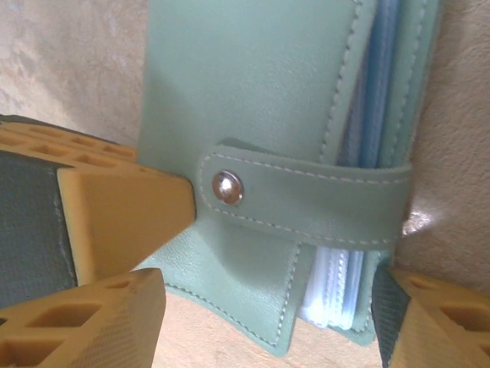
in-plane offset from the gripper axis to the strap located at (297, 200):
0.006 m to the right, then 0.028 m up
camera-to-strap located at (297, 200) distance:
0.080 m
